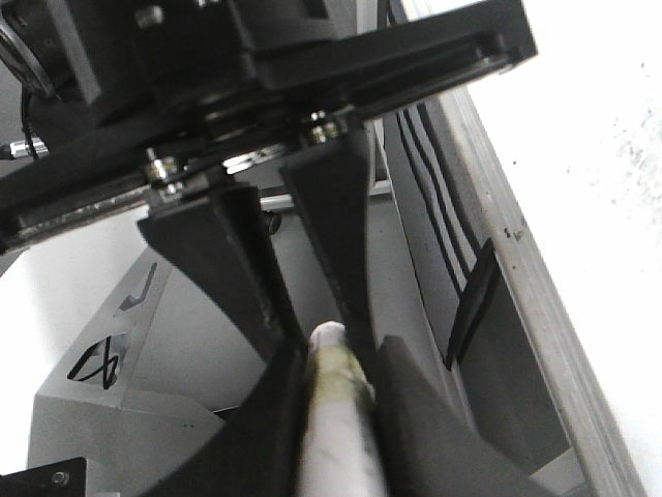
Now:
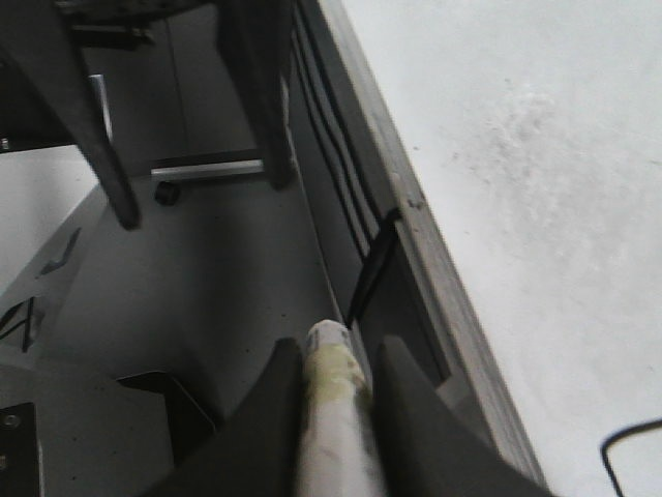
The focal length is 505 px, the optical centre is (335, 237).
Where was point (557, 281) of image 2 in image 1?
out of view
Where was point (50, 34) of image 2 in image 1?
moved
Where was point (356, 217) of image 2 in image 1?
[451, 246]
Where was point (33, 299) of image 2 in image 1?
[110, 339]
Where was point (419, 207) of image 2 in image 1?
[517, 236]
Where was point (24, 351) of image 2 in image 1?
[106, 389]
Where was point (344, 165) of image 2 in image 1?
[437, 186]
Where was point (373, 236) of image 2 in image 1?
[470, 267]
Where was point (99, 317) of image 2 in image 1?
[205, 344]
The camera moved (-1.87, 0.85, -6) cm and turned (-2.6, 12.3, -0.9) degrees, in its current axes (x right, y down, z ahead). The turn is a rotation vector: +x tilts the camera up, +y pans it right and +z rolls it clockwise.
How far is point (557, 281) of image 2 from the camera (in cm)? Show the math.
Same point in image 1: out of view, so can't triangulate
Estimated depth: about 27.3 cm
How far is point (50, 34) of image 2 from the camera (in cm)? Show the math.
Same point in image 1: it moved, so can't triangulate
Estimated depth: about 15.0 cm
